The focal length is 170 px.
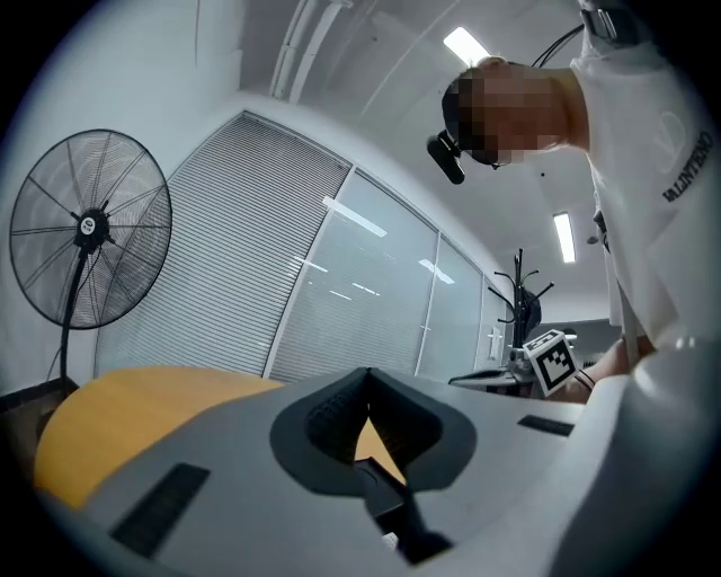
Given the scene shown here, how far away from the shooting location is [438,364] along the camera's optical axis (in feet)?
4.93

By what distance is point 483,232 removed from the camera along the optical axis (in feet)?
8.18

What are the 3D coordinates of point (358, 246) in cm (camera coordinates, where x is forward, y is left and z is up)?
(121.4, 3.0, 29.8)

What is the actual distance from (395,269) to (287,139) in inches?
54.74

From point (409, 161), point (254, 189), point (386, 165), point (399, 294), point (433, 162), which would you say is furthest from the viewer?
point (433, 162)

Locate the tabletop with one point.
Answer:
[148, 407]

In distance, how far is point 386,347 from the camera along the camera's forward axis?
4.007ft

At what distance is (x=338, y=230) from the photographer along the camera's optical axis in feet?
3.77

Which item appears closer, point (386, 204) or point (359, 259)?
point (359, 259)

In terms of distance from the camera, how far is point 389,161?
1.53 meters

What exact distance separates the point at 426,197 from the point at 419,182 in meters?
0.21

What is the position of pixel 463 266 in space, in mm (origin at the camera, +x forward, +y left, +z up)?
(1947, -1266, 260)

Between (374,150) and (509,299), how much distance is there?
3.65 m

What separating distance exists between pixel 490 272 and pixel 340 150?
2.76 m

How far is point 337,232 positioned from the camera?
1.14 m

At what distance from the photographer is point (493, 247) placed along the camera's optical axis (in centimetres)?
266.3

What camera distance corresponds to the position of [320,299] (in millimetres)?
1026

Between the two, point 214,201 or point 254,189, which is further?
point 254,189
